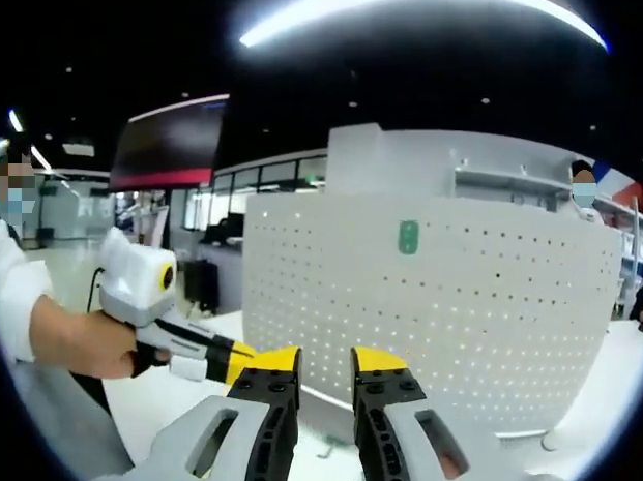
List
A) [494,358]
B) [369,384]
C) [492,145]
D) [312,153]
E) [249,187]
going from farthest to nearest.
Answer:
[249,187]
[312,153]
[492,145]
[494,358]
[369,384]

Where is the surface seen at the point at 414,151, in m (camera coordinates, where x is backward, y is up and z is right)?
(-2.555, 1.189, 1.227)

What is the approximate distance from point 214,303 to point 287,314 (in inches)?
98.62

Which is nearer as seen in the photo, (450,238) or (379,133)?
(450,238)

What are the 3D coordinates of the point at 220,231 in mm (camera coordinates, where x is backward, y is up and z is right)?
(-2757, 131, -1376)

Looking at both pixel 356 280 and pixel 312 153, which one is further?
pixel 312 153

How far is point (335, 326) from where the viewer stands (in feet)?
1.07

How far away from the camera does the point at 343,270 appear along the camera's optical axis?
32.0cm

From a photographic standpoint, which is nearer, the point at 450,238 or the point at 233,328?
the point at 450,238

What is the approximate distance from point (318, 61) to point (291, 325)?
244.3 cm

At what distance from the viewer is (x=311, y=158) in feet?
13.01

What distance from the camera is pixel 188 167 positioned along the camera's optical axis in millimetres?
602

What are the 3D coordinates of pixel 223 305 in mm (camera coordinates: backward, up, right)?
(-2410, -790, -1205)

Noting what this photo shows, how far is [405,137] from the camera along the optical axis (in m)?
2.61

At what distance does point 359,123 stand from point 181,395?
3.37 meters

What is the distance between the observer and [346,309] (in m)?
0.32

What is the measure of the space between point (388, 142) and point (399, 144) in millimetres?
150

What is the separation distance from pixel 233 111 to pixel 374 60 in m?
2.17

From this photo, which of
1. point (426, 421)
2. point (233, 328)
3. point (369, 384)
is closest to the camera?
point (426, 421)

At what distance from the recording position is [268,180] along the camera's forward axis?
4528 mm

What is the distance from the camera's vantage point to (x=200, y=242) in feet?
8.75

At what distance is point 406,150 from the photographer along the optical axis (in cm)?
260.6

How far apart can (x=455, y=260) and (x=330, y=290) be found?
18.6 cm
